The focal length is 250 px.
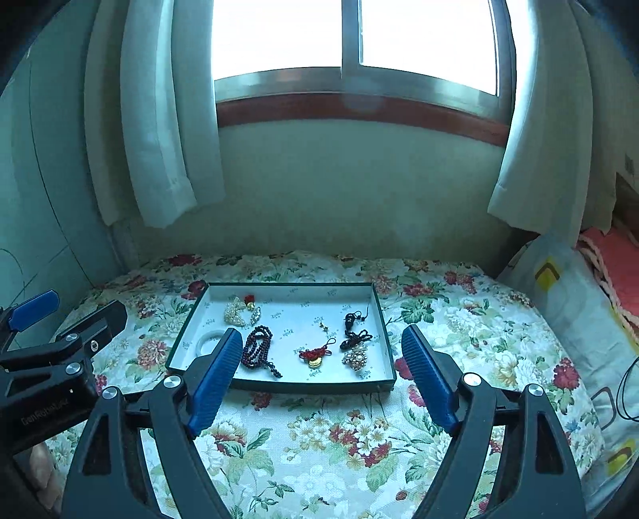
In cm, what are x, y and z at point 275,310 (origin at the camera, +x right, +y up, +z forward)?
(-8.6, -7.9, 44.3)

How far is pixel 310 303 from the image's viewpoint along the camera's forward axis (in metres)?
0.461

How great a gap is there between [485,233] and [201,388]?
2.671 feet

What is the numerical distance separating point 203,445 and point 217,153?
57.9 cm

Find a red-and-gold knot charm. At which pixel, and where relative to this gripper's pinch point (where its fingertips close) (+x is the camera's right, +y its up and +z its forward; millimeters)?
(315, 355), offset (-11, -94, 219)

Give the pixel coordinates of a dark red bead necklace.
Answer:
(258, 345)

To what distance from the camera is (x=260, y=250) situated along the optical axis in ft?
2.278

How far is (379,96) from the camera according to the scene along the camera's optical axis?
473 mm

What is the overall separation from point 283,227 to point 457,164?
513 mm

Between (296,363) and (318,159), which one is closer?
(296,363)

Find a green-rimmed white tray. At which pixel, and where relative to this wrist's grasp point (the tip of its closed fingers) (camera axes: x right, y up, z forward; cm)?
(279, 385), offset (-5.6, -11.4, 15.6)

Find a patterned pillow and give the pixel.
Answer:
[571,319]

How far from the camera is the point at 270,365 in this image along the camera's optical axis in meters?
0.331

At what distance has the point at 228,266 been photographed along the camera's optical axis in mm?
604

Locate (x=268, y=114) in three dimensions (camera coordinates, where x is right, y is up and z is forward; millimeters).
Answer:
(-132, 372, 505)

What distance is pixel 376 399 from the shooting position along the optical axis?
294 millimetres

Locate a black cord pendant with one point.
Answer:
(350, 322)

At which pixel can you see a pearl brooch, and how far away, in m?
(357, 357), 0.335 m

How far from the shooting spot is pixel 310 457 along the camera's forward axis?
22.7cm

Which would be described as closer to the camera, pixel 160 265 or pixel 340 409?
pixel 340 409

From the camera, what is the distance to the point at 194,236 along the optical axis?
66.9 centimetres

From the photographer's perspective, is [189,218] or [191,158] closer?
[191,158]

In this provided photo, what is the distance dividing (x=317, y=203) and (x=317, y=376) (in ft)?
1.439
